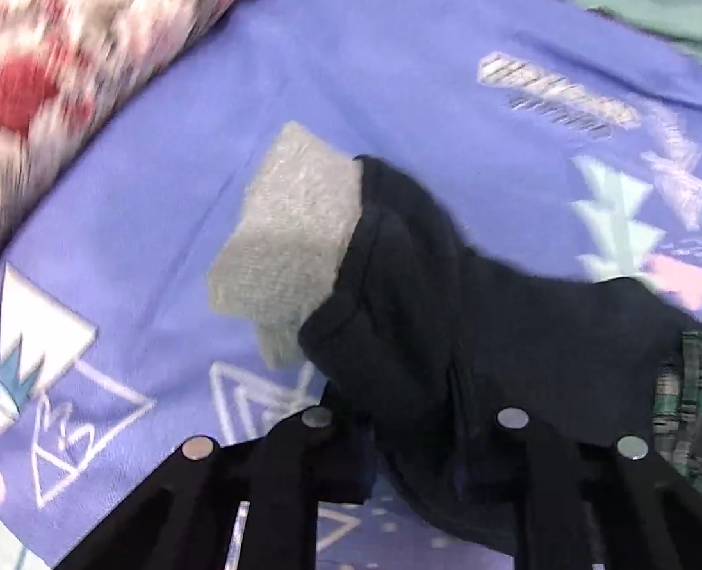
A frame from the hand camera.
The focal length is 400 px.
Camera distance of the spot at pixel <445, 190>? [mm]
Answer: 263 mm.
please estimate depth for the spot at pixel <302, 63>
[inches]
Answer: 12.0 in.
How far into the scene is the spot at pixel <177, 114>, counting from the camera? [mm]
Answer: 279 mm.
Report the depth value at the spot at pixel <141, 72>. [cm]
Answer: 26.5 cm.
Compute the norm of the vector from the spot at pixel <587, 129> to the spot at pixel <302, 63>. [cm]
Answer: 27.2 cm.
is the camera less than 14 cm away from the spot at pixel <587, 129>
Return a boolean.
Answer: False
